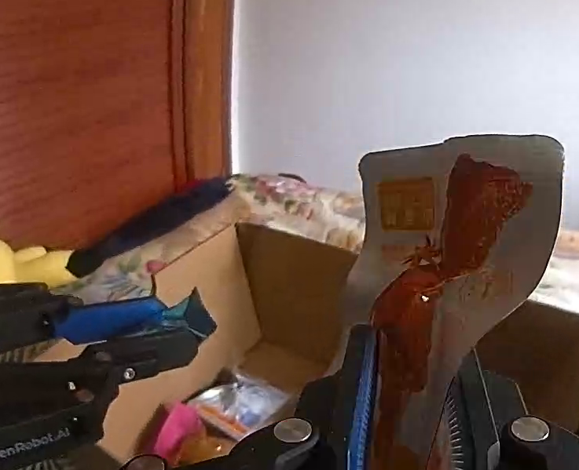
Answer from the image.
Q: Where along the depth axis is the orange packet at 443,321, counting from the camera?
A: 0.106 meters
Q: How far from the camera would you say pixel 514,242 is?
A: 0.100 meters
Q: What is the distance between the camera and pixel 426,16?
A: 1.741 meters
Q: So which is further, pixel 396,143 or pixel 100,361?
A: pixel 396,143
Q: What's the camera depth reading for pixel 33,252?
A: 0.884 meters
